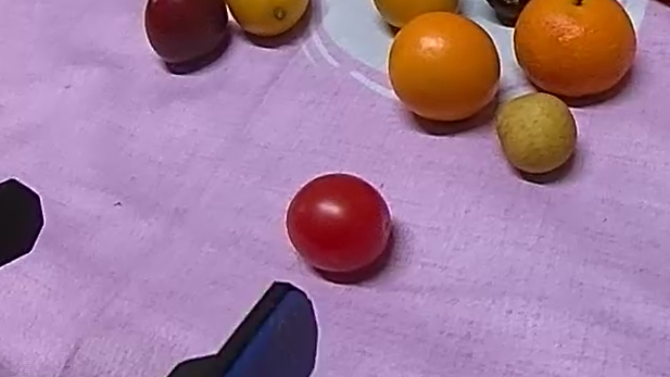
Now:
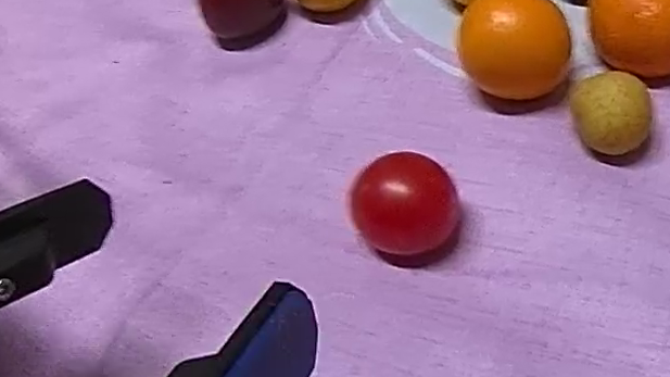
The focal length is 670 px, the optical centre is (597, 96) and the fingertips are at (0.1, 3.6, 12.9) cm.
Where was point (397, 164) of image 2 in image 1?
[332, 186]
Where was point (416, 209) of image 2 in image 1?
[349, 228]
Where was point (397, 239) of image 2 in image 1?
[332, 257]
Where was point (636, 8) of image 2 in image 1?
[559, 31]
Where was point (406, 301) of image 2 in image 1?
[343, 316]
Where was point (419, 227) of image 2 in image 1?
[352, 246]
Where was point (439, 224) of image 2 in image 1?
[371, 243]
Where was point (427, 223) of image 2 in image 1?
[359, 241]
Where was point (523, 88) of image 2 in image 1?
[453, 110]
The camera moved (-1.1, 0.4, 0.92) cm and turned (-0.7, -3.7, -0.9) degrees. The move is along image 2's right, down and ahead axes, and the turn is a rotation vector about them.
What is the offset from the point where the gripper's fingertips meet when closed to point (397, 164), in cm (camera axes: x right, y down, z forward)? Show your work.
In image 1: (332, 186)
Lens distortion: too large to triangulate
Depth ≈ 17.5 cm
Right of the camera ≈ -5.4 cm
Down from the camera ≈ 1.8 cm
From the fingertips = (right, down, depth) − fingertips = (-5.4, 1.8, 17.5) − (0.1, 3.6, 12.9) = (-5.5, -1.8, 4.6) cm
Between the fingers? no
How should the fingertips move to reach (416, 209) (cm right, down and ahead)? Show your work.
In image 1: (349, 228)
Lens distortion: too large to triangulate
Depth ≈ 16.9 cm
Right of the camera ≈ -4.8 cm
Down from the camera ≈ 2.9 cm
From the fingertips = (right, down, depth) − fingertips = (-4.8, 2.9, 16.9) − (0.1, 3.6, 12.9) = (-4.9, -0.7, 4.0) cm
Between the fingers? no
